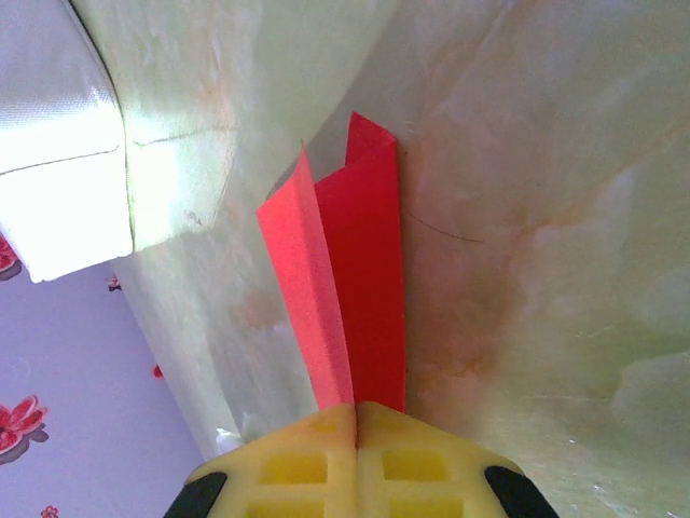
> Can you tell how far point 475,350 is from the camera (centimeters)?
10.3cm
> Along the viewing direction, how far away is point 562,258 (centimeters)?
7.7cm
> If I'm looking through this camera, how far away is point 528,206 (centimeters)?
7.9cm
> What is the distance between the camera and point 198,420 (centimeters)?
51.8cm
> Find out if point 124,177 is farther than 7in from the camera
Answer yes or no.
yes
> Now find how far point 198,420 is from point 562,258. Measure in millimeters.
534mm
